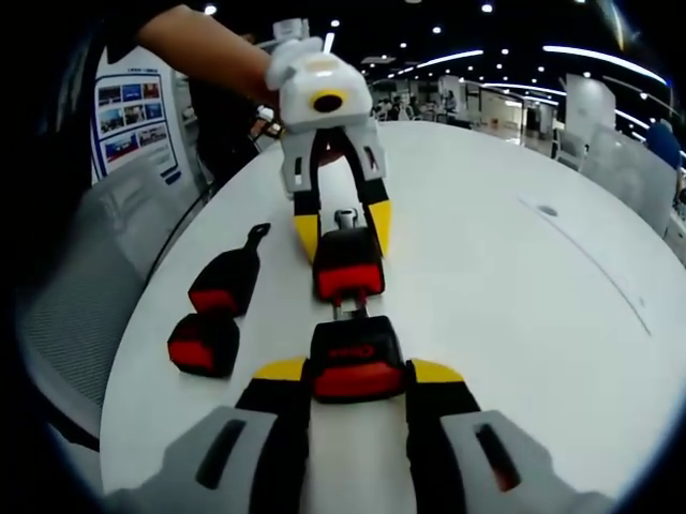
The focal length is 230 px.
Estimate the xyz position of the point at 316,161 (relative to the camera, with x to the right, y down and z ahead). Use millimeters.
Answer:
(-31, -93, 191)

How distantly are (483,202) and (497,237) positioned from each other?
3.70 inches

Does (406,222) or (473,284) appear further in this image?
(406,222)

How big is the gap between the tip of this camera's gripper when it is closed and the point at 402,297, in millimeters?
67

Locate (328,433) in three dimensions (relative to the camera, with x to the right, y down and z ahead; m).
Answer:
(-0.012, 0.093, 0.098)

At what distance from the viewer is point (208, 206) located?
1.350 ft

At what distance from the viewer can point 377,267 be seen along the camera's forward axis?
0.159 m

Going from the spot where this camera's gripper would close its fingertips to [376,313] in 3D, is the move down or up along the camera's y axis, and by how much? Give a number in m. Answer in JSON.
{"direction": "up", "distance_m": 0.025}

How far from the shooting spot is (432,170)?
402mm

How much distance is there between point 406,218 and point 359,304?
145 millimetres

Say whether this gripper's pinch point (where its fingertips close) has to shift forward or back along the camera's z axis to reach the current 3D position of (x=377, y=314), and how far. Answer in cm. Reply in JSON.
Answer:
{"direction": "forward", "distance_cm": 3.5}

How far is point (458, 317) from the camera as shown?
148 mm

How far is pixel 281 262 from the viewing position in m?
0.221

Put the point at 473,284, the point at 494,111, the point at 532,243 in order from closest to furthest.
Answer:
the point at 473,284 → the point at 532,243 → the point at 494,111

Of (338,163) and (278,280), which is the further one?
(338,163)

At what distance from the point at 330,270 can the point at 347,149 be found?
0.116 meters

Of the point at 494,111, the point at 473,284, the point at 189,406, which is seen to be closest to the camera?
the point at 189,406

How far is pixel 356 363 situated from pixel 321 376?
0.019 m

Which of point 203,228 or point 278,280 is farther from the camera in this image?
point 203,228

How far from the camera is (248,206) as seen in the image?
36.2cm

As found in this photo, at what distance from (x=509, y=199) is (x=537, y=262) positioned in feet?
0.532

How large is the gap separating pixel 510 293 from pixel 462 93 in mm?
6361

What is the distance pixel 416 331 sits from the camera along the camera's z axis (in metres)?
0.145

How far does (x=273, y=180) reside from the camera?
460 millimetres

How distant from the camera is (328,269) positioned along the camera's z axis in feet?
0.518

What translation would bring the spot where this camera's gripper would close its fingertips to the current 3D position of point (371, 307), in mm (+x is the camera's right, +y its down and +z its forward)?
(11, -29, 40)

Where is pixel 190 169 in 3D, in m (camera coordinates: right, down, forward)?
(-1.659, -0.967, 1.769)
